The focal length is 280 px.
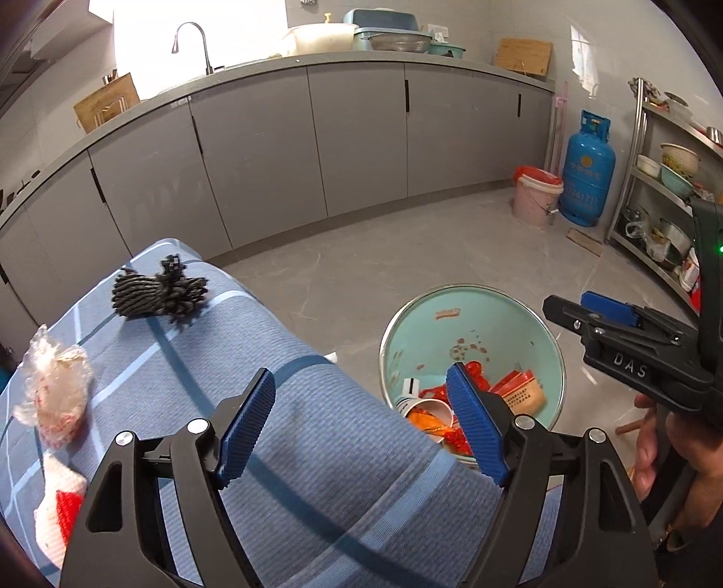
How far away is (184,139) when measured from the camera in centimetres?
69.8

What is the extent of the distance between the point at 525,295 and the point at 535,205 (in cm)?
54.5

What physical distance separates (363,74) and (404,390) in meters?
1.052

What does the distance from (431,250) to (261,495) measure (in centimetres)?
106.1

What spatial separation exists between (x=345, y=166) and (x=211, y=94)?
0.599 metres

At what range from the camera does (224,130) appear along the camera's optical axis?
0.749 m

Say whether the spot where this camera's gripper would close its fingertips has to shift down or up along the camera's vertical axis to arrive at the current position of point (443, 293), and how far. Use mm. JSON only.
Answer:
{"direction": "up", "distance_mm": 39}

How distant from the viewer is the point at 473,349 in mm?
408

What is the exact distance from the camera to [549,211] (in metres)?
1.087

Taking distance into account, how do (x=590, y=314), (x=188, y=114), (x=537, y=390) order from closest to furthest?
(x=590, y=314), (x=537, y=390), (x=188, y=114)

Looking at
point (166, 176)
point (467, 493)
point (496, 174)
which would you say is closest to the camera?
point (467, 493)

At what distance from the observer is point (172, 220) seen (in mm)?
851

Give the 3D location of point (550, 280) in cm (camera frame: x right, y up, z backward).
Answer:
(75.2, 6.4, -90.3)

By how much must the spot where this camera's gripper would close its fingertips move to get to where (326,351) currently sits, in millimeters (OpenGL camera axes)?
(-89, -119, -643)

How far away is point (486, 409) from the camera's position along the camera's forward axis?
0.260 ft

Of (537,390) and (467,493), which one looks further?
(537,390)

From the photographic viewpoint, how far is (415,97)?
3.063ft

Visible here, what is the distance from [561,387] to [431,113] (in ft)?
3.915

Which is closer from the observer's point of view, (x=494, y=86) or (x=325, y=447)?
(x=325, y=447)

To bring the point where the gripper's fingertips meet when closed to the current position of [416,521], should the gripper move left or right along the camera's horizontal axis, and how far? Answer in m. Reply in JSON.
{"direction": "right", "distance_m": 0.027}

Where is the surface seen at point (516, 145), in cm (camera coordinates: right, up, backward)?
(95.4, 91.0, -130.0)

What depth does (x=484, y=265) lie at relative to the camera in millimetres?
988

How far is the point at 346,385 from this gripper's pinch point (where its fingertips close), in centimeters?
4.1

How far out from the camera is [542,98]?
1.129m

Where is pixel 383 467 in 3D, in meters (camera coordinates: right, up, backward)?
(0.013, -0.083, -0.118)

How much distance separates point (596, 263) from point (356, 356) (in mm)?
1197

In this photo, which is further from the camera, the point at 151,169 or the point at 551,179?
the point at 551,179
